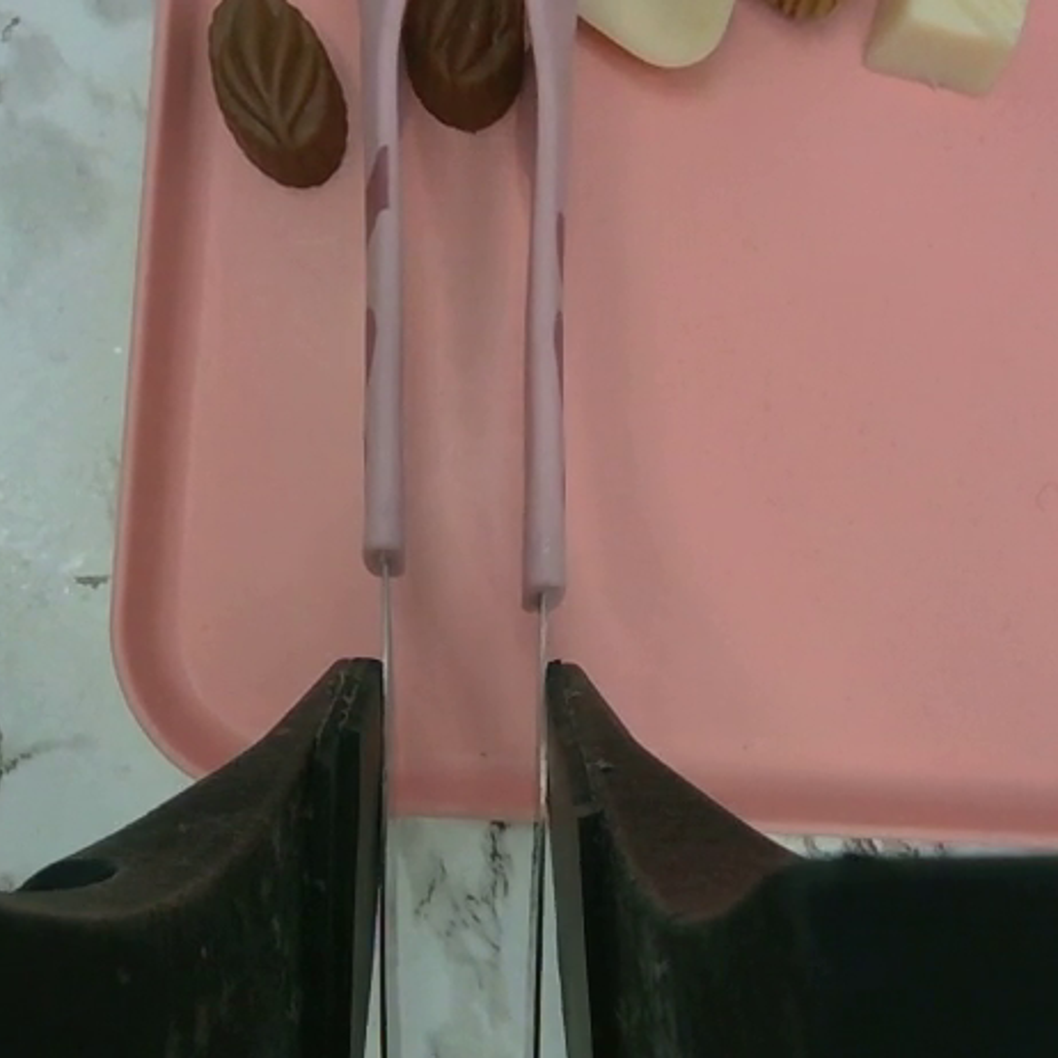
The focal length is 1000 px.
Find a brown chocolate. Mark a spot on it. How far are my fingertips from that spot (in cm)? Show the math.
Where the fingertips would meet: at (465, 682), depth ≈ 14.9 cm
Brown chocolate: at (282, 101), depth ≈ 18.8 cm
Forward = object depth - fingertip depth = 18.8 - 14.9 = 3.9 cm
Right of the fingertips ≈ -3.6 cm
Down from the fingertips ≈ -10.5 cm
Total distance = √(forward² + right² + down²) = √(3.9² + (-3.6)² + (-10.5)²) = 11.8 cm
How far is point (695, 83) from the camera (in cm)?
20.2
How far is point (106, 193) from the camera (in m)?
0.201
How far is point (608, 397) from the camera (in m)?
0.201
